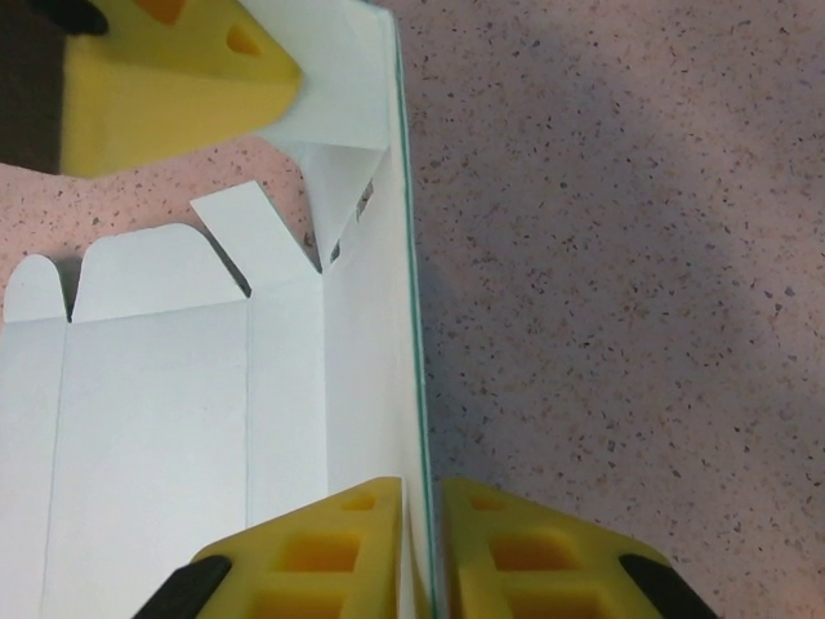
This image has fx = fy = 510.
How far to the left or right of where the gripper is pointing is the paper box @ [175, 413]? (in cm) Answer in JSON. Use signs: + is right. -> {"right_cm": -11.1}
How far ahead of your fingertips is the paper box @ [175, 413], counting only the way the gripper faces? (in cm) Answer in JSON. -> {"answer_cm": 11.8}
